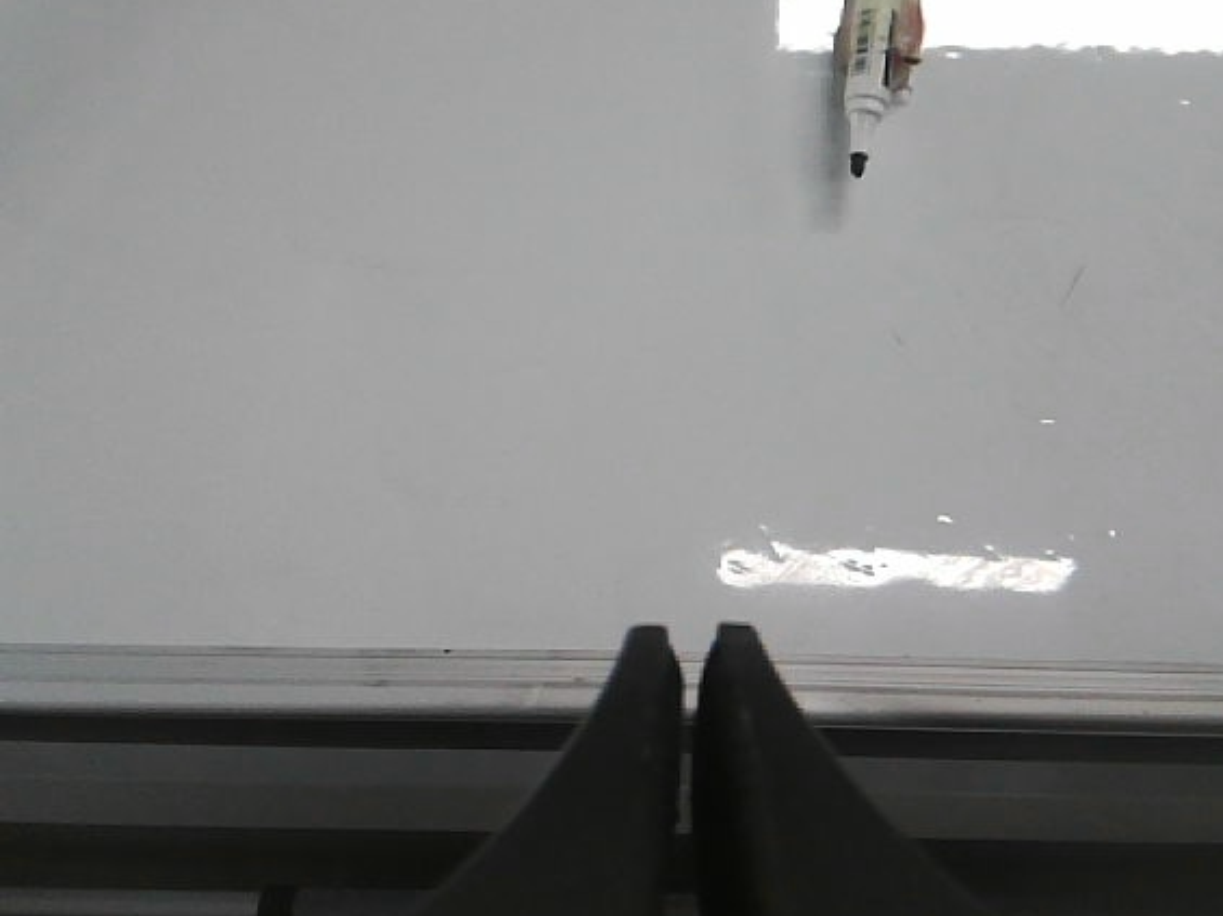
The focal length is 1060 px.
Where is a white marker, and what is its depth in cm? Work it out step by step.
Location: (882, 18)
Opposite edges: (839, 45), (919, 53)
Size in the image = √((919 − 839)² + (53 − 45)²) = 80 px
True size ≈ 2.8 cm
Depth = focal length × true size / size in the image = 1060 × 2.8 / 80 = 37.1 cm
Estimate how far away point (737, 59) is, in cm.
37.9
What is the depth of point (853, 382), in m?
0.35
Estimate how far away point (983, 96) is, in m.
0.38
